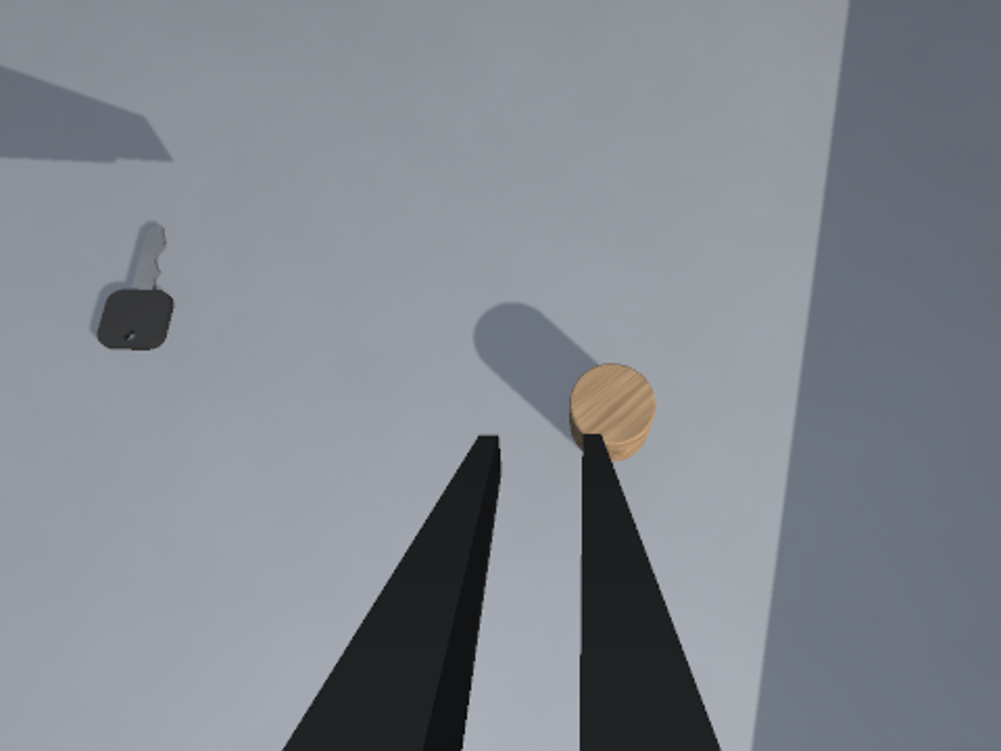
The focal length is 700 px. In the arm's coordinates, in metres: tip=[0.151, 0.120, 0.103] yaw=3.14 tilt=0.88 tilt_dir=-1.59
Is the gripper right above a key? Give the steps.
Key: at (138, 303)
Spot straight below the gripper: (553, 527)
Error right in the image: about -0.153 m
Error up in the image: about 0.082 m
Image right, in the arm's axes = (cos(yaw), sin(yaw)) = (cos(3.14), sin(3.14)) = (-1.000, 0.002)
Image up, in the arm's axes = (-sin(yaw), cos(yaw)) = (-0.002, -1.000)
Move = error right * image right + error up * image up = -0.153 * (-1.000, 0.002) + 0.082 * (-0.002, -1.000) = (0.153, -0.082) m
New position = tip + move = (0.151, 0.120) + (0.153, -0.082) = (0.304, 0.038) m
Distance to move = sqrt(0.153^2 + (-0.082)^2) = 0.174 m
Lined up (within 0.02 m)? 0.174 >= 0.02, so no
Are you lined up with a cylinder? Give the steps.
Cylinder: at (612, 407)
Spot straight below the gripper: (553, 527)
Error right in the image: about 0.020 m
Error up in the image: about 0.034 m
Image right, in the arm's axes = (cos(yaw), sin(yaw)) = (cos(3.14), sin(3.14)) = (-1.000, 0.002)
Image up, in the arm's axes = (-sin(yaw), cos(yaw)) = (-0.002, -1.000)
Move = error right * image right + error up * image up = 0.020 * (-1.000, 0.002) + 0.034 * (-0.002, -1.000) = (-0.020, -0.034) m
New position = tip + move = (0.151, 0.120) + (-0.020, -0.034) = (0.131, 0.086) m
Distance to move = sqrt((-0.020)^2 + (-0.034)^2) = 0.039 m
Lined up (within 0.02 m)? 0.039 >= 0.02, so no
